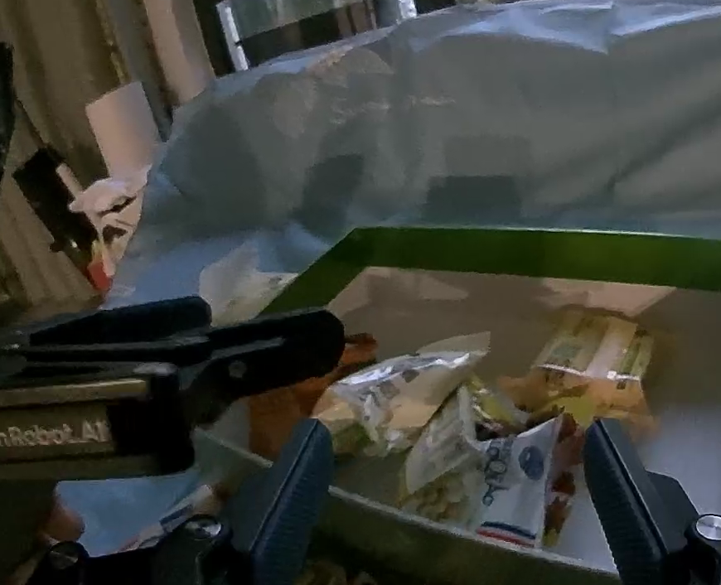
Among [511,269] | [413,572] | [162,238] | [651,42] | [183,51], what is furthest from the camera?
[183,51]

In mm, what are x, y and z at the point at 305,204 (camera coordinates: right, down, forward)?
(-70, -109, 630)

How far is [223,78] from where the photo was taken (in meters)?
0.747

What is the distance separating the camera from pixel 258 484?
0.305 ft

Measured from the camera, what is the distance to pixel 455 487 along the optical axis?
7.62 inches

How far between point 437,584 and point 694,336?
19.2 centimetres

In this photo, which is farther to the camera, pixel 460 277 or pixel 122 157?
pixel 122 157

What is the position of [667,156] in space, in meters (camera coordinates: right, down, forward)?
(0.287, -0.133, 0.410)

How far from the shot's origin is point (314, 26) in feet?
4.140

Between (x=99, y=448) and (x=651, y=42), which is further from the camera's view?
(x=651, y=42)

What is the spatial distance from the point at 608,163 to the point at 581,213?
7.0cm

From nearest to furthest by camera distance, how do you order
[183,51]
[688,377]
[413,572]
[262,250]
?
[413,572] < [688,377] < [262,250] < [183,51]

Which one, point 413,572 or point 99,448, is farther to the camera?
point 413,572

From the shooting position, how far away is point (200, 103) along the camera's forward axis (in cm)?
76.2

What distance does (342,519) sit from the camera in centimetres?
18.7

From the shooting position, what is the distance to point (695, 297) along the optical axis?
0.805ft

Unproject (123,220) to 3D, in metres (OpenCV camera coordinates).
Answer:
(-0.389, -0.113, 0.764)

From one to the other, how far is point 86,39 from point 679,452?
1.573 m

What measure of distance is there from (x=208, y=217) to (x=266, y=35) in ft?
2.784

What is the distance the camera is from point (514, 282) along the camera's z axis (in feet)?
1.052

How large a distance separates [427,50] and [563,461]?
48.3cm

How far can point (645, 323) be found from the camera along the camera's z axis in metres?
0.269

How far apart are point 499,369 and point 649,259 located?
110 mm
